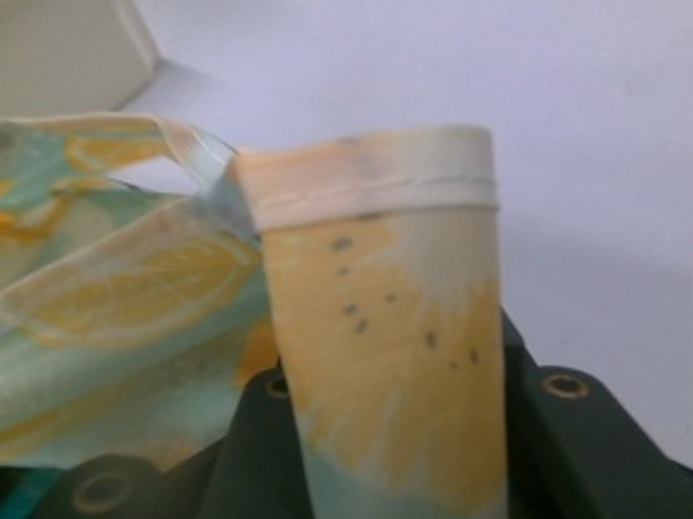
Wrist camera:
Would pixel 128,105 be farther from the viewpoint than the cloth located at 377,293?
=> yes
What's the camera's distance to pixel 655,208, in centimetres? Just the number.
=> 16
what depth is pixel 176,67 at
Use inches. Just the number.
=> 12
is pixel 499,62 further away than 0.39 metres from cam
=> no
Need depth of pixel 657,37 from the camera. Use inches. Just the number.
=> 8
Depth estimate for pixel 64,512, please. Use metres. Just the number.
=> 0.05
